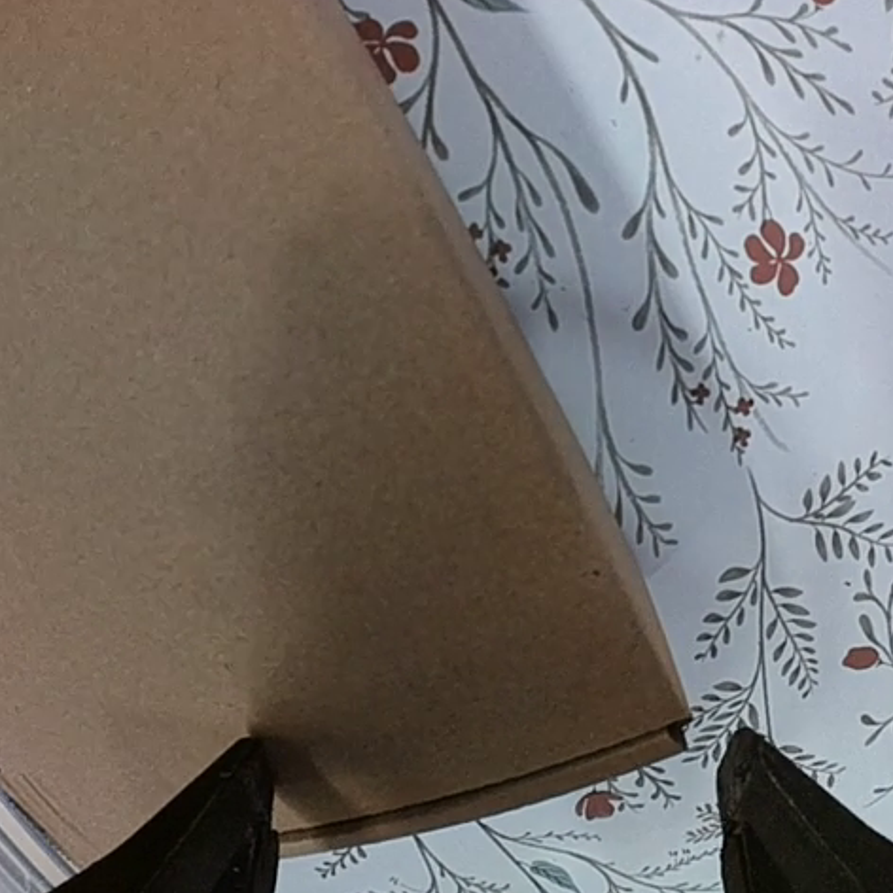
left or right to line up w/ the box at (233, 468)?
left
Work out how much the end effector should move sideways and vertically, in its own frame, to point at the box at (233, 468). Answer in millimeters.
left 33 millimeters and up 51 millimeters
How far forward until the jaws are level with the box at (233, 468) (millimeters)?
7 millimeters
